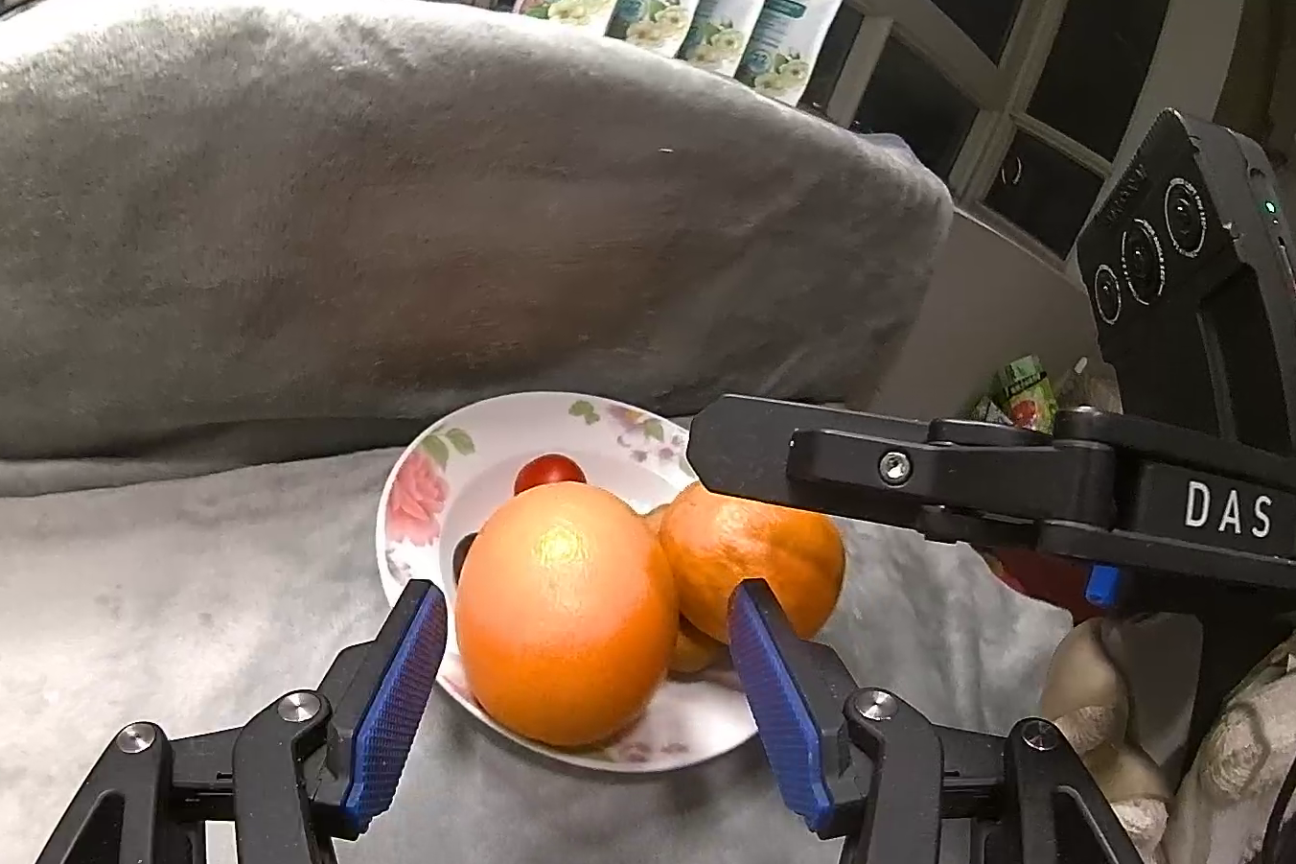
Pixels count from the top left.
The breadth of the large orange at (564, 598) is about 5.9 cm.
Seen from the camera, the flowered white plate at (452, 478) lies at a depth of 24.1 cm.
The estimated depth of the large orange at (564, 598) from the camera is 13.8 cm.
